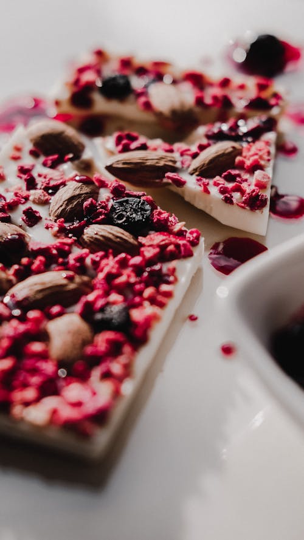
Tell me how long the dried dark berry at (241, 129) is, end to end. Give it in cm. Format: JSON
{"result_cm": 2.2}
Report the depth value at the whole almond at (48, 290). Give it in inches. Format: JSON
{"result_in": 8.3}
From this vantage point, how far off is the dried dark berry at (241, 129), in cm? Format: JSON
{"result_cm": 25.9}
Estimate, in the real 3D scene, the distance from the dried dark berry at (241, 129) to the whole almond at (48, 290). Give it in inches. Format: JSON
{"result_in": 3.4}
